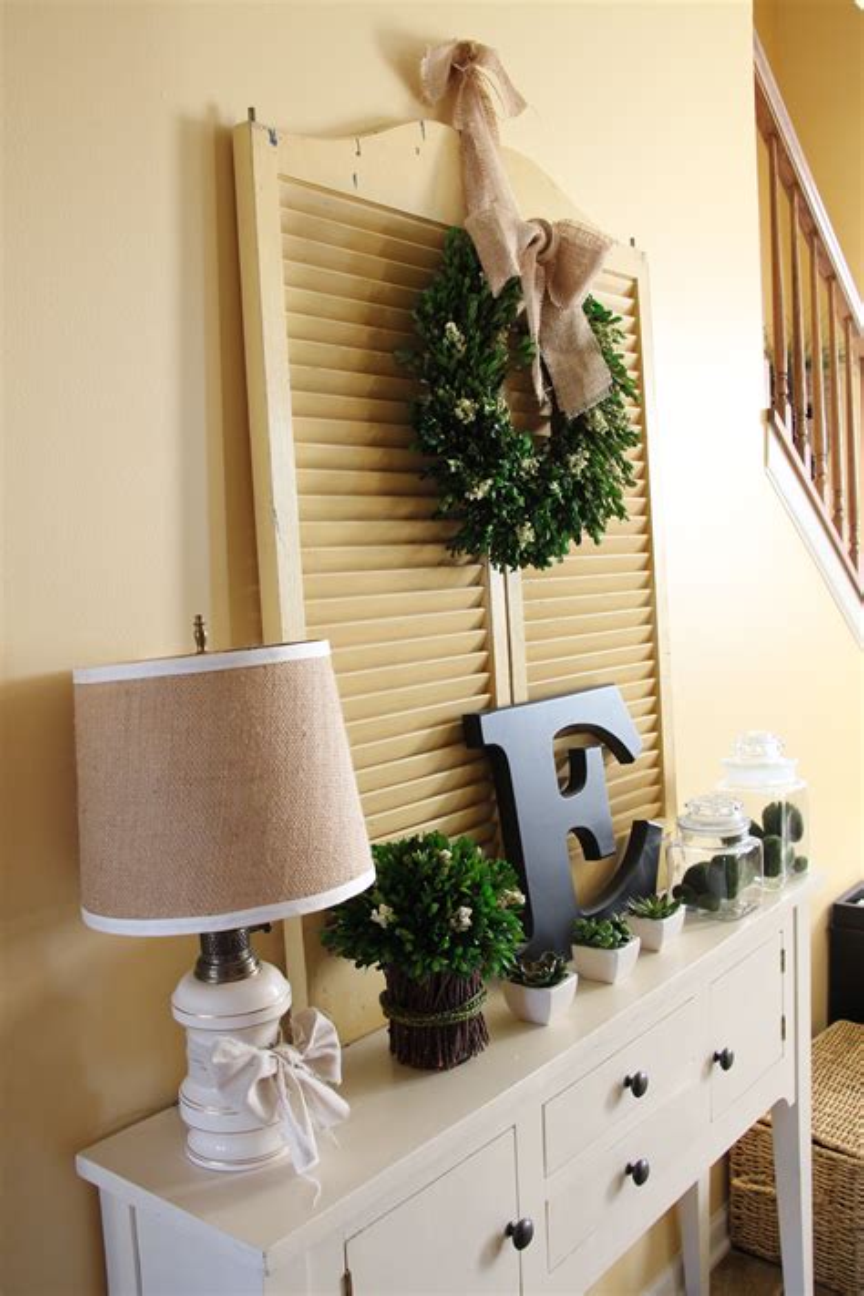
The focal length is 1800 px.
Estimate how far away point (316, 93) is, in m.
2.111
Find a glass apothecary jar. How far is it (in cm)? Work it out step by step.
Location: (770, 802)
Endpoints: (750, 731), (792, 875)
Size in the image = √((792 − 750)² + (875 − 731)²) = 150 px
Physical size ≈ 22.3 cm
Depth = focal length × physical size ÷ size in the image = 1800 × 22.3 ÷ 150 = 267.6 cm
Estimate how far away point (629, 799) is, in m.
2.600
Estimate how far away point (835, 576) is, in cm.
350.6
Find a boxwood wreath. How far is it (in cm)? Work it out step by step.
Location: (485, 440)
Endpoints: (445, 239), (565, 553)
Size in the image = √((565 − 445)² + (553 − 239)²) = 336 px
Physical size ≈ 41.6 cm
Depth = focal length × physical size ÷ size in the image = 1800 × 41.6 ÷ 336 = 222.9 cm
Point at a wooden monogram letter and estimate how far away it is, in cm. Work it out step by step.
Location: (564, 808)
Endpoints: (547, 699), (569, 950)
Size in the image = √((569 − 547)² + (950 − 699)²) = 252 px
Physical size ≈ 32.8 cm
Depth = focal length × physical size ÷ size in the image = 1800 × 32.8 ÷ 252 = 234.3 cm
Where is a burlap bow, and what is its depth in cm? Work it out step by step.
Location: (516, 237)
Endpoints: (447, 44), (589, 405)
Size in the image = √((589 − 447)² + (405 − 44)²) = 388 px
Physical size ≈ 49.2 cm
Depth = focal length × physical size ÷ size in the image = 1800 × 49.2 ÷ 388 = 228.2 cm
